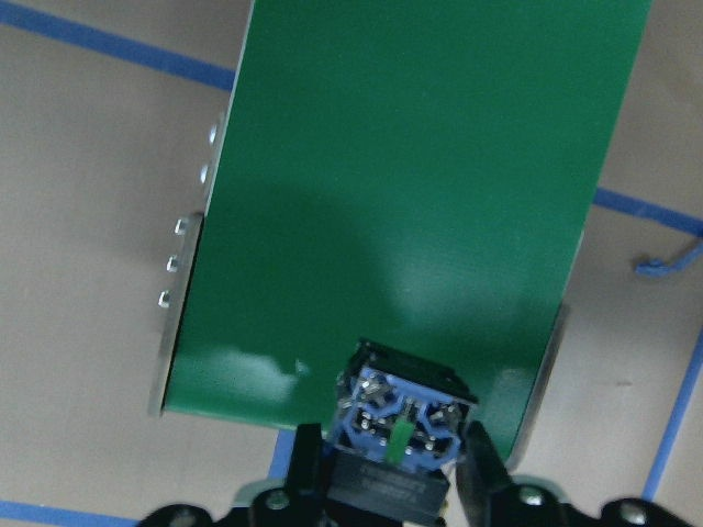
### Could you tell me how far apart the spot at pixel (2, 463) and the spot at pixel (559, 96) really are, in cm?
~32.1 centimetres

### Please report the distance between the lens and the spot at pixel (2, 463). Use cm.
It's roughly 26.2 centimetres from the lens.

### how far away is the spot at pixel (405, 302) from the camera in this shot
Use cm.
Roughly 20.6 centimetres from the viewpoint.

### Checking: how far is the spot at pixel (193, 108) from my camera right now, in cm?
Roughly 24.9 centimetres.

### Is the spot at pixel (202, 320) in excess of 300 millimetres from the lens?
No

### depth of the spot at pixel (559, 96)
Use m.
The camera is 0.201 metres from the spot at pixel (559, 96).

